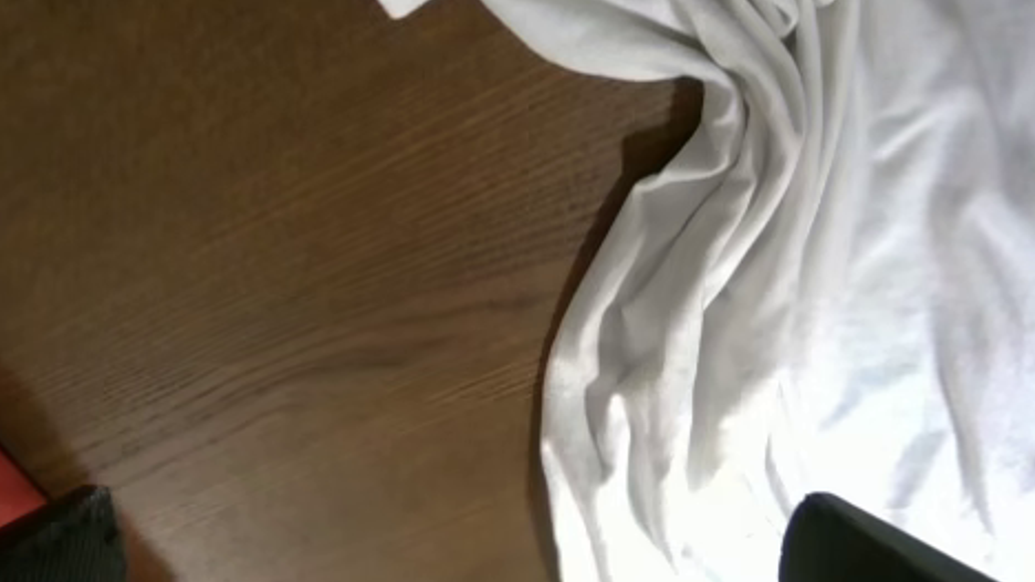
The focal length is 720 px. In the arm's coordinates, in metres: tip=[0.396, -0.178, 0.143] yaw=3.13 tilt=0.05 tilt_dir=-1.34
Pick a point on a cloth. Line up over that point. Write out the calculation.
Cloth: at (863, 324)
Where the gripper would land: (460, 199)
Offset right in the image ~ 0.139 m
Offset up in the image ~ -0.042 m
Image right, in the arm's axes = (cos(yaw), sin(yaw)) = (cos(3.13), sin(3.13)) = (-1.000, 0.012)
Image up, in the arm's axes = (-sin(yaw), cos(yaw)) = (-0.012, -1.000)
Move = offset right * image right + offset up * image up = 0.139 * (-1.000, 0.012) + (-0.042) * (-0.012, -1.000) = (-0.138, 0.044) m
Target = tip + move = (0.396, -0.178) + (-0.138, 0.044) = (0.258, -0.134) m
Length of the move = sqrt((-0.138)**2 + 0.044**2) = 0.145 m
Lined up before the move (within 0.02 m)? 0.145 >= 0.02, so no
